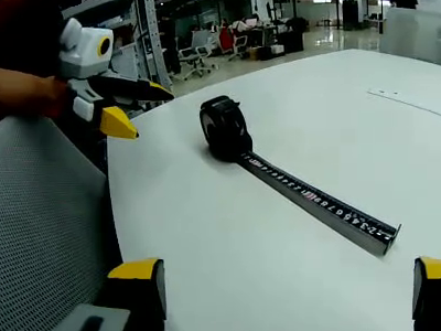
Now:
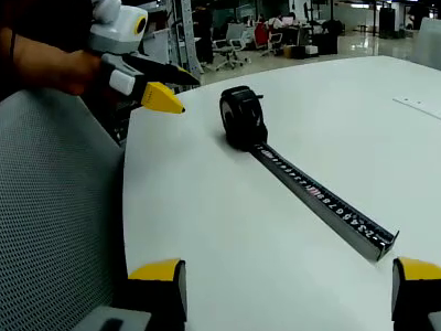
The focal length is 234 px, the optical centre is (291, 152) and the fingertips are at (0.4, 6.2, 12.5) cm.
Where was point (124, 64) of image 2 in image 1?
[87, 89]
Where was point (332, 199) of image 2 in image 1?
[329, 201]
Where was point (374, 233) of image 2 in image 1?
[377, 229]
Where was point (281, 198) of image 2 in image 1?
[274, 204]
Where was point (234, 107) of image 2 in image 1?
[216, 119]
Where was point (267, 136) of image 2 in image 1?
[252, 144]
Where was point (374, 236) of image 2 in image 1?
[377, 232]
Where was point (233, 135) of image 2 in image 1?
[216, 146]
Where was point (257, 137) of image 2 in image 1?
[242, 146]
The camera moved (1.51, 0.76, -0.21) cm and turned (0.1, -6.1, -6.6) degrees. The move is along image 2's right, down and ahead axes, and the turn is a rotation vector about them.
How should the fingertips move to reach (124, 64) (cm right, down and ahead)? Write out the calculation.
Same point in image 1: (87, 89)
Lens distortion: too large to triangulate
Depth ≈ 20.6 cm
Right of the camera ≈ -19.4 cm
Down from the camera ≈ -10.2 cm
From the fingertips = (right, down, depth) − fingertips = (-19.4, -10.2, 20.6) − (0.4, 6.2, 12.5) = (-19.8, -16.4, 8.1) cm
Would the fingertips close on that exact spot? no
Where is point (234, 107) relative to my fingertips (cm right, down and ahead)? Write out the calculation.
Same point in image 1: (216, 119)
Lens distortion: too large to triangulate
Depth ≈ 32.4 cm
Right of the camera ≈ -8.2 cm
Down from the camera ≈ -6.4 cm
From the fingertips = (right, down, depth) − fingertips = (-8.2, -6.4, 32.4) − (0.4, 6.2, 12.5) = (-8.6, -12.6, 19.9) cm
Would the fingertips close on that exact spot? no
